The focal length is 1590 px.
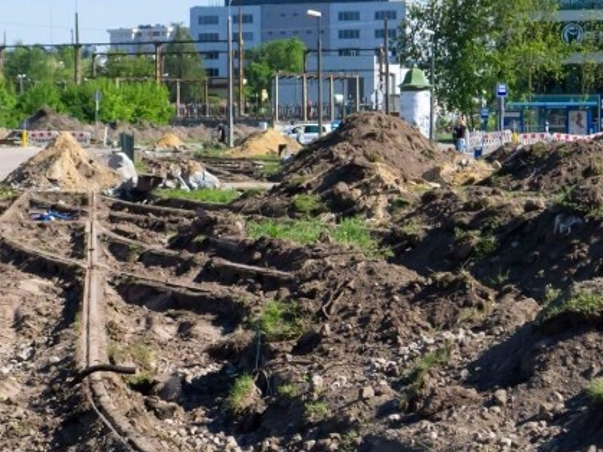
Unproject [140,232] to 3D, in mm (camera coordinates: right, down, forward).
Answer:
(-3192, 128, 31309)

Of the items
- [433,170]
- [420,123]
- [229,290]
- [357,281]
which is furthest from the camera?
[420,123]

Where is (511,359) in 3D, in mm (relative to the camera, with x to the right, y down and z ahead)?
(1716, 1089, 13042)

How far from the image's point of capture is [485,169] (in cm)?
3980

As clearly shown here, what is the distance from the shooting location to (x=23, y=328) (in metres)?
19.9

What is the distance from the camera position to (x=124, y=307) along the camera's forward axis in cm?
2139

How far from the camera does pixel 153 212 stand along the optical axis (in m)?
35.6

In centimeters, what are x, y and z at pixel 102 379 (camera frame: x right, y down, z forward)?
(-188, 145, 1495)

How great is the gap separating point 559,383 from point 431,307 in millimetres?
4503

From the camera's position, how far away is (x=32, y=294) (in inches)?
907

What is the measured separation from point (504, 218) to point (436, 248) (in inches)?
40.0

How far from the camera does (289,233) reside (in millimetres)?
27035

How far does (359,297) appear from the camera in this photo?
700 inches

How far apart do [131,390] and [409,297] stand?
3642 millimetres

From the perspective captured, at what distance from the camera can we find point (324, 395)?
13555 millimetres

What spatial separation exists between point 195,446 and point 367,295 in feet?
16.5

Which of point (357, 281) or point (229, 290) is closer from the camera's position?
point (357, 281)

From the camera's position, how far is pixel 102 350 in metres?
16.8

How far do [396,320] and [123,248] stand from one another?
42.1 ft

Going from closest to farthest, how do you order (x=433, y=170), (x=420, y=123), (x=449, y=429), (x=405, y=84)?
1. (x=449, y=429)
2. (x=433, y=170)
3. (x=405, y=84)
4. (x=420, y=123)

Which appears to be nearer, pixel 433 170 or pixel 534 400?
pixel 534 400

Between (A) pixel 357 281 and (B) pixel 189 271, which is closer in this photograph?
(A) pixel 357 281

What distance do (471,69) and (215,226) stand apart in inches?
1331
